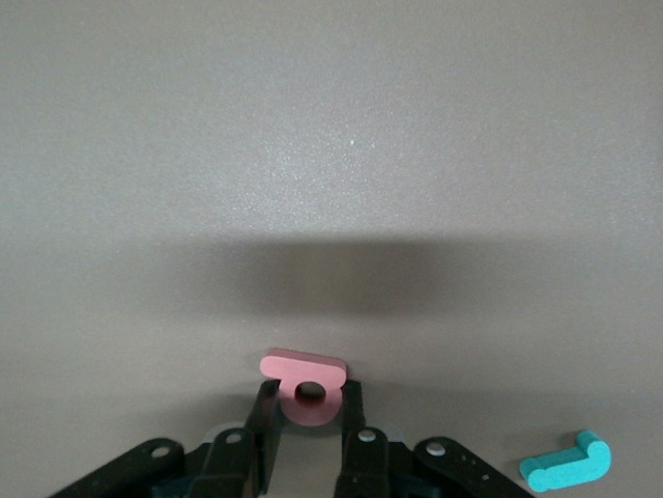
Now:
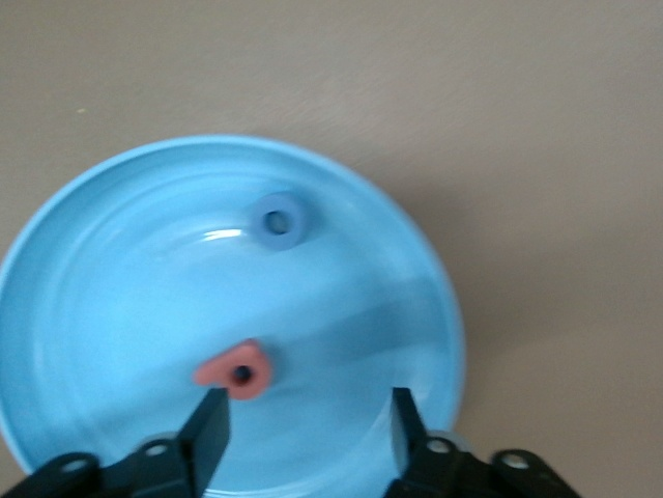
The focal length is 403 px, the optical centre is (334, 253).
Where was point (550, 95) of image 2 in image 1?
[52, 291]
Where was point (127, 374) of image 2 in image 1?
out of view
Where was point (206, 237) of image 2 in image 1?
out of view
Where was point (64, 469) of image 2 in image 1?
on the gripper
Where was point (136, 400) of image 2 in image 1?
out of view
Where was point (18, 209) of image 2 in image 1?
out of view
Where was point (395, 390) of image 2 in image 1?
on the gripper
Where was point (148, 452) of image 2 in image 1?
on the gripper
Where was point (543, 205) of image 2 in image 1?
[19, 407]
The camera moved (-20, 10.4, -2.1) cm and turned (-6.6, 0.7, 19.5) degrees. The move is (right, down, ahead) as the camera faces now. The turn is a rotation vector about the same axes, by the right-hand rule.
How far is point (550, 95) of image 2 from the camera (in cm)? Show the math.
Match in image 1: (52, 291)
Lens distortion: small
Corrected for the turn = (52, 291) rotated by (6.6, -0.7, -19.5) degrees = (71, 337)
Parallax in x = 71 - 550 = -479 px
Pixels from centre = 71 - 334 = -263 px
Depth = (focal length · move right - pixels from centre · move ahead) / parallax = (403 · (-20) - (-263) · (-2.1)) / (-479) = (-8060 - 552.3) / (-479) = -8612.3 / (-479) = 18.0 cm
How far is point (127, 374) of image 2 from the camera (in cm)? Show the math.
Match in image 1: out of view, so can't triangulate
Estimated depth ≈ 18.4 cm
